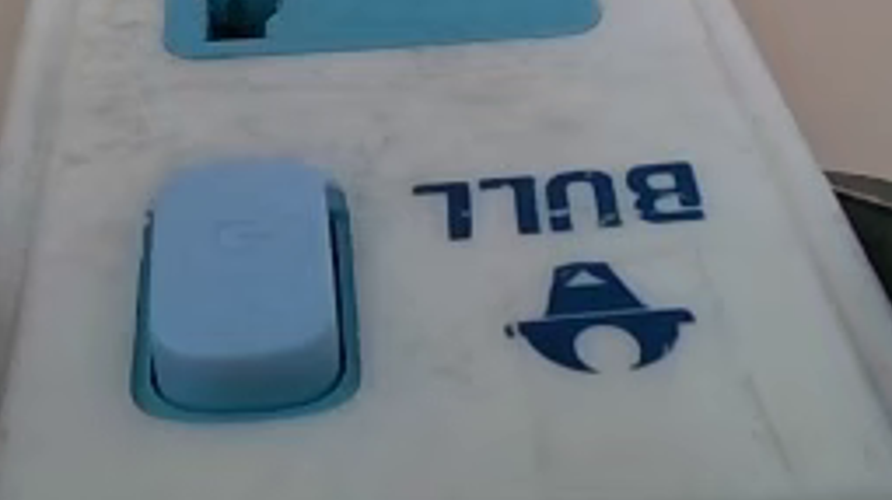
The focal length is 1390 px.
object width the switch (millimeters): 10
